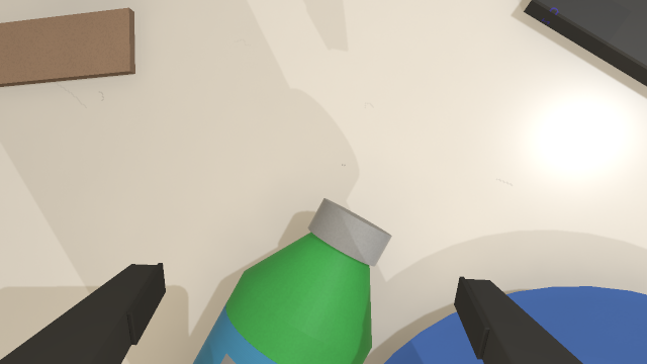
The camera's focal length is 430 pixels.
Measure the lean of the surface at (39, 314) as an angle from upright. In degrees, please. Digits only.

90

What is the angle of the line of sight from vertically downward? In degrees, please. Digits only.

9

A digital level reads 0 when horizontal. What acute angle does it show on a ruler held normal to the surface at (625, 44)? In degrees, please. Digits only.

89

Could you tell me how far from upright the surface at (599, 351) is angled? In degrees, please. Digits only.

68

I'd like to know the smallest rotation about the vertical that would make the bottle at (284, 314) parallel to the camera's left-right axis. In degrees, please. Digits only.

61

